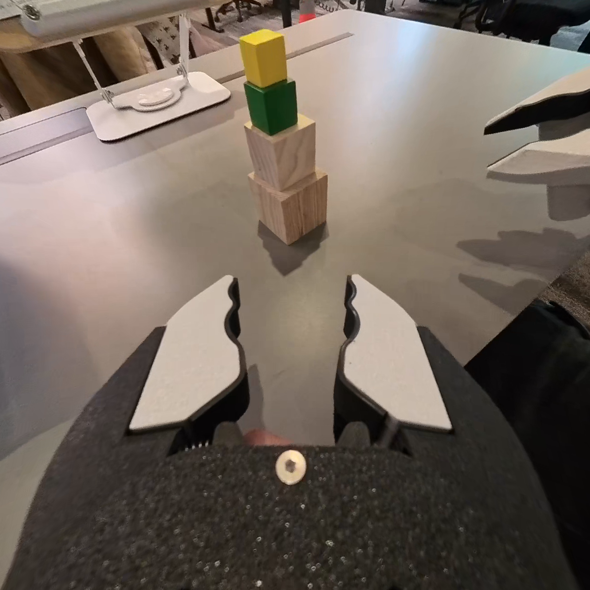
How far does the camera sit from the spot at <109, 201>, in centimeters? 29.9
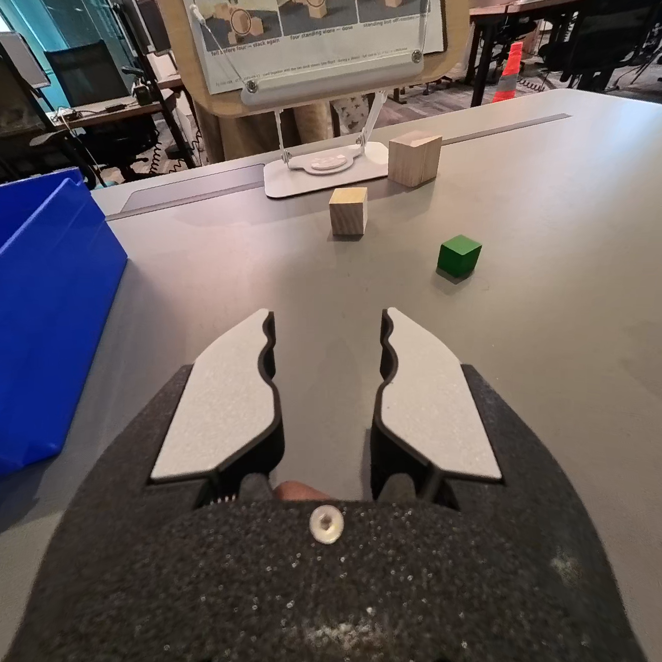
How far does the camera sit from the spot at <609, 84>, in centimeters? 289.3
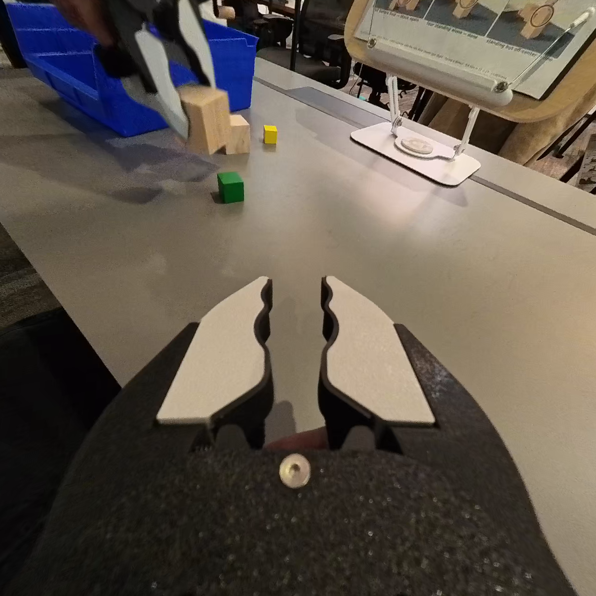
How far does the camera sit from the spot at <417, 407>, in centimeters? 6.5
